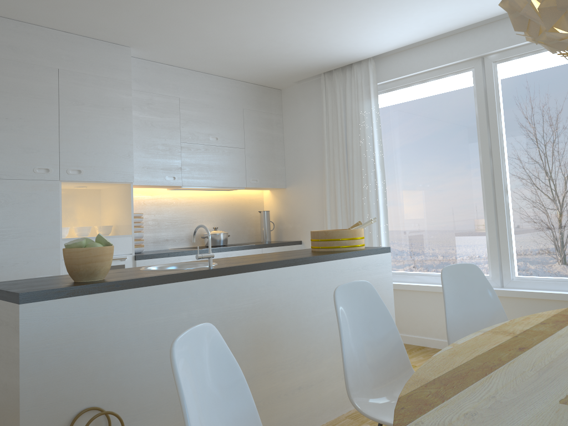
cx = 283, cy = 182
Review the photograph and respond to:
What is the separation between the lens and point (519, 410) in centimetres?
105

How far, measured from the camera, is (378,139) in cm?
472

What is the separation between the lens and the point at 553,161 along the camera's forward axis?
3.75 meters

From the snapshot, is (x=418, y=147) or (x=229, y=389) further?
(x=418, y=147)

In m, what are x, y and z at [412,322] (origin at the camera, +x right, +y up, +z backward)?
(1.17, -1.27, -4.45)

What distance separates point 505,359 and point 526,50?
125 inches

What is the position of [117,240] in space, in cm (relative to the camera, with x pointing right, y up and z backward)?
(-133, -47, -394)

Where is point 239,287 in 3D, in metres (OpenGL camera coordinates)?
(-0.22, -0.53, -2.46)

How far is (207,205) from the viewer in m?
5.30

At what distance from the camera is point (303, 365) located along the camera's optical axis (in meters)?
2.73

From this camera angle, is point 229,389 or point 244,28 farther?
point 244,28

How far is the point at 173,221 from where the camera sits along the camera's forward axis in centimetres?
499

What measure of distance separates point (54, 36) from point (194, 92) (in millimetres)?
1439

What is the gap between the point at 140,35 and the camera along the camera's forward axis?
12.8 ft

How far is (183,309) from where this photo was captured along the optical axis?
2.22 meters

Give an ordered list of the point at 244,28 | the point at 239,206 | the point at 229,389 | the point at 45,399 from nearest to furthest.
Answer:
the point at 229,389 → the point at 45,399 → the point at 244,28 → the point at 239,206

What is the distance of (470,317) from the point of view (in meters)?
2.44

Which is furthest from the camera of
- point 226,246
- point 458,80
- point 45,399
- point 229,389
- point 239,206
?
point 239,206

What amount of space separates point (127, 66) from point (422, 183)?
280 centimetres

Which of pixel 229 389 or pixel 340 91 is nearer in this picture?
pixel 229 389

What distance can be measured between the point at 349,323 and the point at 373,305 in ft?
0.59

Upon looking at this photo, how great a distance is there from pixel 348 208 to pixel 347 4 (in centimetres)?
206

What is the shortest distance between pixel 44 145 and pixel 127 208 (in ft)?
2.73
